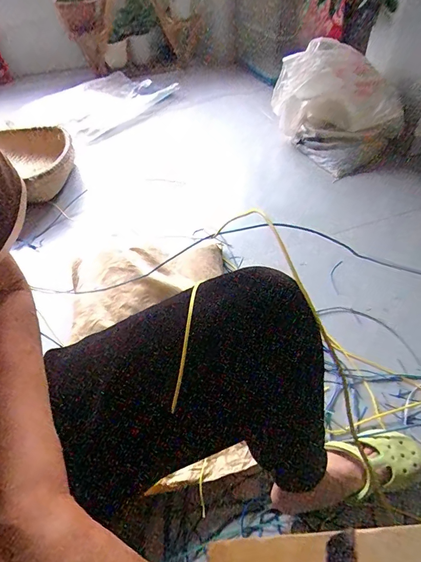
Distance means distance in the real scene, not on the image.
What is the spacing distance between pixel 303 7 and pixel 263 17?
0.398m

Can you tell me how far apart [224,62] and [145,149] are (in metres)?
0.857

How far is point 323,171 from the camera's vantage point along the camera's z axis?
4.510ft

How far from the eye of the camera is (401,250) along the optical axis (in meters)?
1.331

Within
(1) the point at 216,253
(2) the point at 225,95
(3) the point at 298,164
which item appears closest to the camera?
(1) the point at 216,253

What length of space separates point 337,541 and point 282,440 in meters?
0.207

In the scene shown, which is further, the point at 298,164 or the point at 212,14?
the point at 212,14

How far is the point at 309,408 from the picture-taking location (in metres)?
0.395

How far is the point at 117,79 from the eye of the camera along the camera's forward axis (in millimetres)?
1904

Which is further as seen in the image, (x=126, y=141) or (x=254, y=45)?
(x=254, y=45)

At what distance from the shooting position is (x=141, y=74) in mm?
2142

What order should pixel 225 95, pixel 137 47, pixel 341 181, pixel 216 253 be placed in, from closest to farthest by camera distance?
pixel 216 253
pixel 341 181
pixel 225 95
pixel 137 47

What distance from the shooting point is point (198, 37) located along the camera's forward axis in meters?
2.116

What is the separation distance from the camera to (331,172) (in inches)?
53.01

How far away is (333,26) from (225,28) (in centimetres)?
101.8

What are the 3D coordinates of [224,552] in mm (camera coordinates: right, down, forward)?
(8, 151, 205)

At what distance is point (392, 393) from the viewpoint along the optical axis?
29.72 inches

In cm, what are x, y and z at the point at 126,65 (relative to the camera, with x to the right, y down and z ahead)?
(-49.5, -126.7, 215.8)

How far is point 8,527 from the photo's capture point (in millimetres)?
173

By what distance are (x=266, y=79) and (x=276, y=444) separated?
6.042 feet

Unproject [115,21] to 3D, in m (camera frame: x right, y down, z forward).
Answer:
(-0.535, -1.461, 2.066)

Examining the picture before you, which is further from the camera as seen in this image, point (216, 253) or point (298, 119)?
point (298, 119)

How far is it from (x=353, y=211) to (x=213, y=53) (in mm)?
1413
